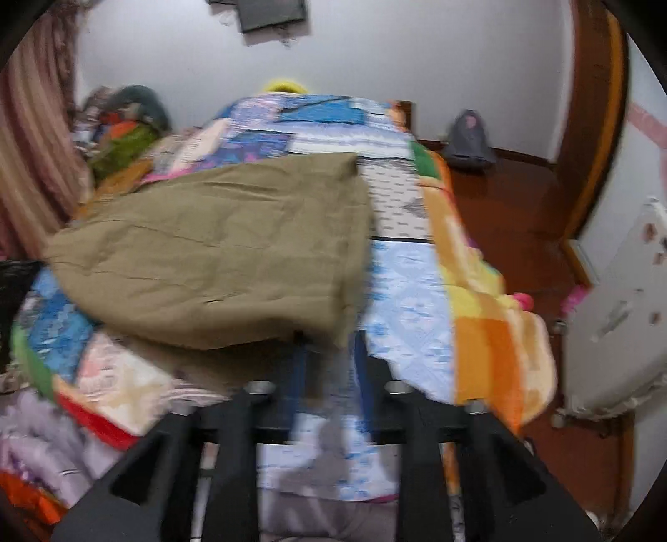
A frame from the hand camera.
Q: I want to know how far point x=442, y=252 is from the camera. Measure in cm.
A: That's 26.5 centimetres.
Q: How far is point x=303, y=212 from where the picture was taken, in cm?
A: 25.1 centimetres from the camera.
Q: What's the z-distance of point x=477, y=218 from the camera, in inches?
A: Roughly 42.9 inches.
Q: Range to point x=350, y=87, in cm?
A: Looks like 127.5 centimetres.
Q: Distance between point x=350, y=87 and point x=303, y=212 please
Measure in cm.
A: Roughly 152.3 centimetres in a straight line.
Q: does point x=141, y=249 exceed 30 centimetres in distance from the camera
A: No
